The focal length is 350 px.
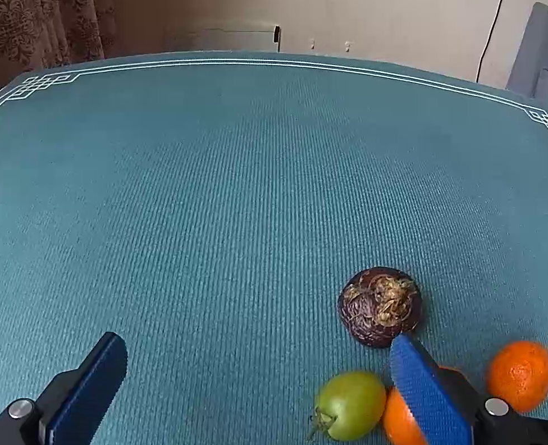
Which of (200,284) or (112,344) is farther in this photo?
(200,284)

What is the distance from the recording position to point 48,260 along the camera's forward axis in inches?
6.43

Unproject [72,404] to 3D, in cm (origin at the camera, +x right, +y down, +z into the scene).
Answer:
(-4.9, 4.4, 6.6)

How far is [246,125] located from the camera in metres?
0.256

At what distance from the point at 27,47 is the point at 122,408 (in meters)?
0.585

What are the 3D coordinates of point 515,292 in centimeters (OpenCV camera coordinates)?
(15.8, 4.3, 18.1)

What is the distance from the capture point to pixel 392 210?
21.3 centimetres

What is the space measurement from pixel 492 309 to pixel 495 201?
101 millimetres

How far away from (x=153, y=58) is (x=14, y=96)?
0.162 m

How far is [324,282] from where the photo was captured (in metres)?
0.176

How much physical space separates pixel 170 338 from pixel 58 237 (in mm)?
94

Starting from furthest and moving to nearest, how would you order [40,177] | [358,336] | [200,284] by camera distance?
[40,177] → [200,284] → [358,336]

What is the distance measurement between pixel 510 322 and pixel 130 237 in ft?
0.754

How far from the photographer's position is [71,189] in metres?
0.198

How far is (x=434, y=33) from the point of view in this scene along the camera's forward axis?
3.783 feet

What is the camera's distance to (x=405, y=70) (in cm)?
36.9

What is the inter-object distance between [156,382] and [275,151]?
0.168m

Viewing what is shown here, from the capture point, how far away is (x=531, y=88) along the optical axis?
115.0cm

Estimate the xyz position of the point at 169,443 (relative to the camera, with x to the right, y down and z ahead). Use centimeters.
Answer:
(-4.3, 9.1, 11.8)

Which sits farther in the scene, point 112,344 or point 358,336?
point 358,336

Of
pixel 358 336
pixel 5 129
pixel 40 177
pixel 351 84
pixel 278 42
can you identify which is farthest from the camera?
pixel 278 42

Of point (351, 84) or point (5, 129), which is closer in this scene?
point (5, 129)

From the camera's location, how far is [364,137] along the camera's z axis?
10.36 inches
